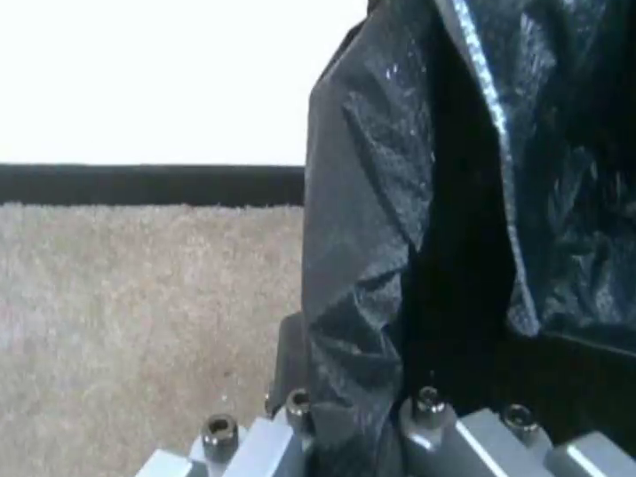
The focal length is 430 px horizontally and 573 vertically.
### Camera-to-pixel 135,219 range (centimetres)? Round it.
60 cm

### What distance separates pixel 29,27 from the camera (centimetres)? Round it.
45 cm

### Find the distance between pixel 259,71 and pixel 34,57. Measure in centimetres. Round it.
25 cm

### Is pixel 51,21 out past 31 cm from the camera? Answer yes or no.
yes

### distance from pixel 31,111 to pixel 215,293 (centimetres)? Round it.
27 cm

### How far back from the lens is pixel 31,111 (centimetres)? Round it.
52 cm

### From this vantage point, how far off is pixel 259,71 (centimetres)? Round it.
52 cm

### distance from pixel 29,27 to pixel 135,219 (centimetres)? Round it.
21 cm

